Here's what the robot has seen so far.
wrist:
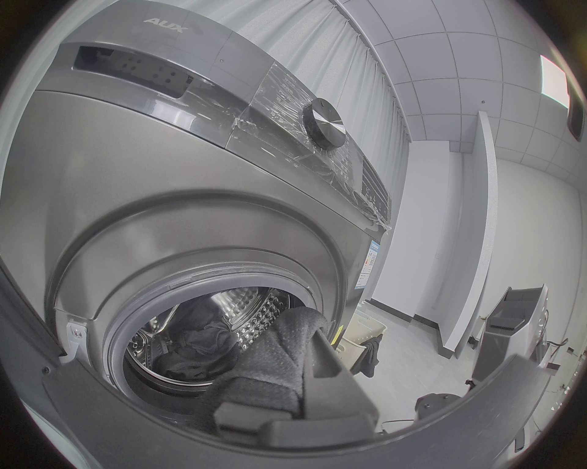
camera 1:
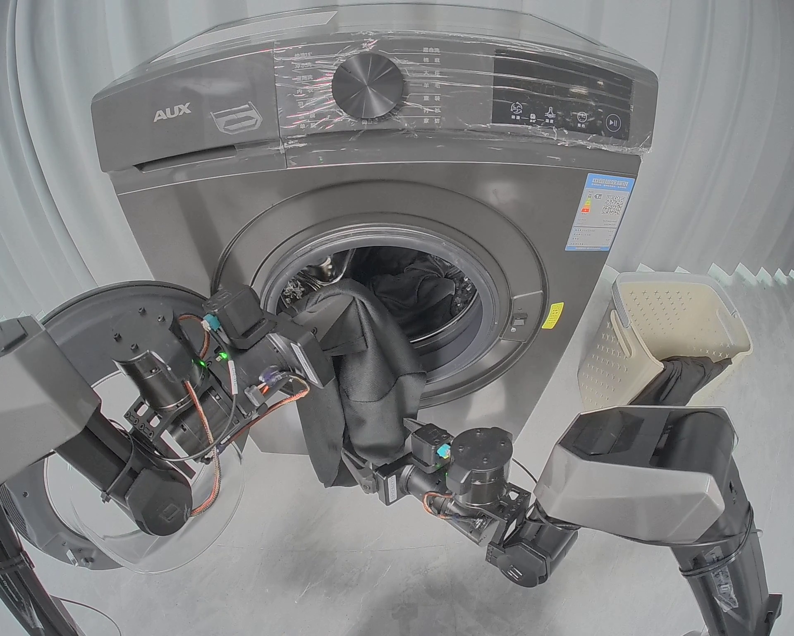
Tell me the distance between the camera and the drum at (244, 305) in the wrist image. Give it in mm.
Looks like 522mm.
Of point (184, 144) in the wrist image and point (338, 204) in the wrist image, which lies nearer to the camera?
The closer one is point (184, 144) in the wrist image.
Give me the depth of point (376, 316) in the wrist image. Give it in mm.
About 1735mm from the camera.
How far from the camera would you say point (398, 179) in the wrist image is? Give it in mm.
Point (398, 179) in the wrist image sits about 1923mm away.
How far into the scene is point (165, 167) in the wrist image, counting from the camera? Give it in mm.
84mm.
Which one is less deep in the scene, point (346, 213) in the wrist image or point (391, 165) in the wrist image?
Point (346, 213) in the wrist image is nearer the lens.
